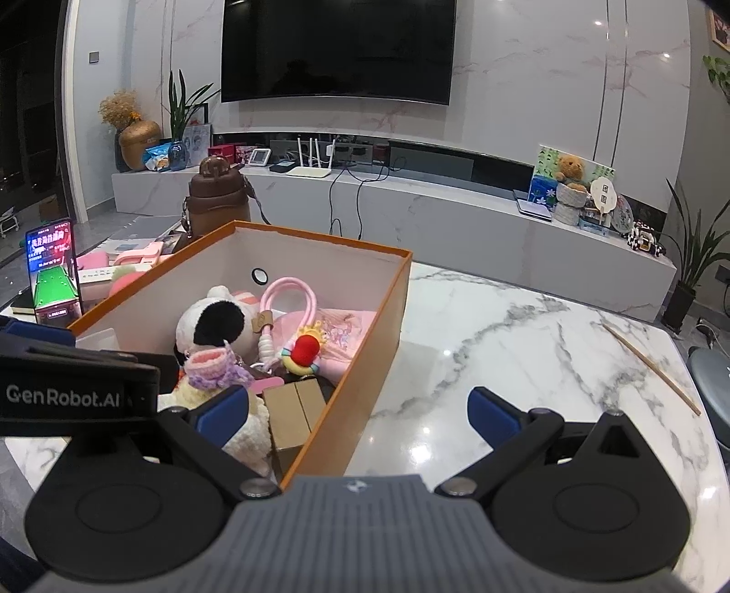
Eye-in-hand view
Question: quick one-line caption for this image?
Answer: A gripper's view of a marble-look table holding an open box of plush toys, in a room with a wall-mounted TV.

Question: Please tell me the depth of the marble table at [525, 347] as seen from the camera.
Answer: 0.397 metres

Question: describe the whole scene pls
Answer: A gripper labelled GenRobot.AI is at a white marble-patterned table, with an open cardboard box of soft toys and other items on the left. A thin wooden stick lies on the right side of the table. Behind it are a long ledge with a router, plants and ornaments, and a big dark TV on the wall.

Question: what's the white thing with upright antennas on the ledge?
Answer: It's a Wi-Fi router.

